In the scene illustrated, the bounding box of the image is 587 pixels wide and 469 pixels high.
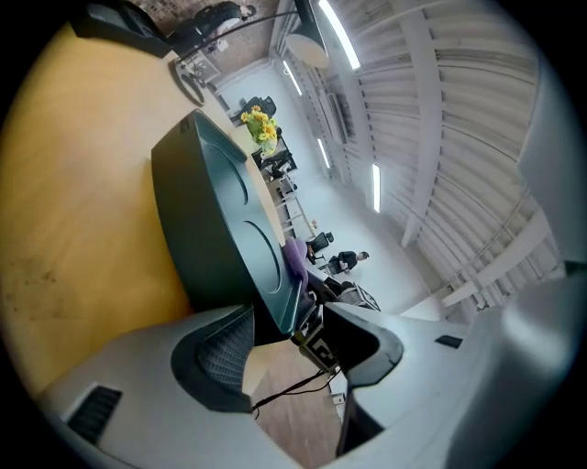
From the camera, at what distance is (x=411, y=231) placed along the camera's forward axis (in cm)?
243.8

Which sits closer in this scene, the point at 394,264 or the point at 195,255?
the point at 195,255

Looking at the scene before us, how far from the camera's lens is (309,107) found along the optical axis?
142.40 inches

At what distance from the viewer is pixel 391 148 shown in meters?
2.263

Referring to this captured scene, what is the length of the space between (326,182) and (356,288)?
5406 millimetres

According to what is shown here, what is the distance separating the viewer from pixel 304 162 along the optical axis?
4810 millimetres

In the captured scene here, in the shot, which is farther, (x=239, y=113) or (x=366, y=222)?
(x=366, y=222)

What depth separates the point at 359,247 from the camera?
343.4 cm

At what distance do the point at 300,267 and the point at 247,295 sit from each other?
0.129m

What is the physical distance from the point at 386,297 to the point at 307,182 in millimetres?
4496

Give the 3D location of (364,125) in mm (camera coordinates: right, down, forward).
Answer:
(1574, -2370, 2446)

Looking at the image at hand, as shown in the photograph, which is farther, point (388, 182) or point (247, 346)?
point (388, 182)

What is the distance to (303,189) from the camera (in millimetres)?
5229

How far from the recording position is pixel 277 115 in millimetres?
3726

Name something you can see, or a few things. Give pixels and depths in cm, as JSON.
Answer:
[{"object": "tray", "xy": [215, 220], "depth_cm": 10.1}, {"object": "purple cloth", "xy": [296, 259], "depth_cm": 22.7}]

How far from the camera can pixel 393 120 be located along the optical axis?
70.05 inches

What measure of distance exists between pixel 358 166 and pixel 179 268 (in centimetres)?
469.6

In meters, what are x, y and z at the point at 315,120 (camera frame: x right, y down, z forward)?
(0.712, -3.757, 3.892)
